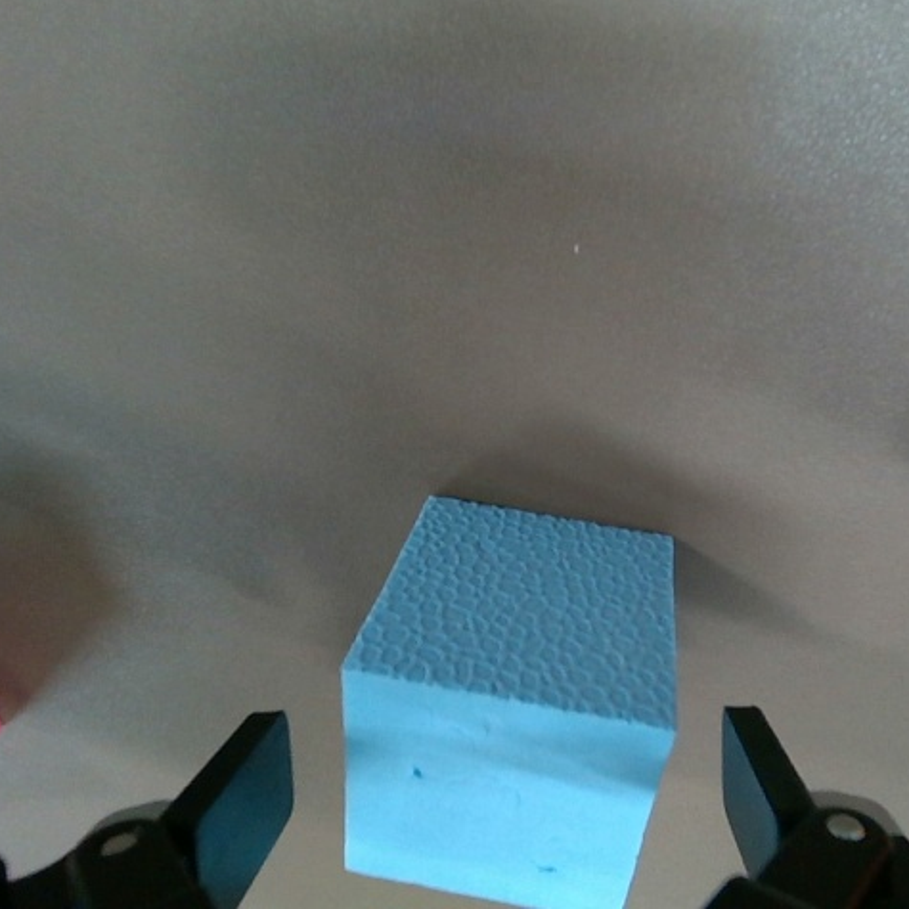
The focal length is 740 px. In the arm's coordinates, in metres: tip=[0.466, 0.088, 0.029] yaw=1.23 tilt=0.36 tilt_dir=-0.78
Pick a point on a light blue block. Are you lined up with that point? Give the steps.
Light blue block: pixel (513, 709)
Spot straight below the gripper: (507, 722)
Gap right in the picture ≈ 0.007 m
Gap up in the picture ≈ 0.026 m
Picture right, in the arm's axes = (cos(yaw), sin(yaw)) = (cos(1.23), sin(1.23)) = (0.334, 0.942)
Picture up, in the arm's axes = (-sin(yaw), cos(yaw)) = (-0.942, 0.334)
Move = gap right × picture right + gap up × picture up = 0.007 × (0.334, 0.942) + 0.026 × (-0.942, 0.334) = (-0.022, 0.015) m
Target = tip + move = (0.466, 0.088) + (-0.022, 0.015) = (0.444, 0.103) m
Length of the move = √((-0.022)² + 0.015²) = 0.027 m
Lined up (within 0.02 m)? 0.027 ≥ 0.02, so no
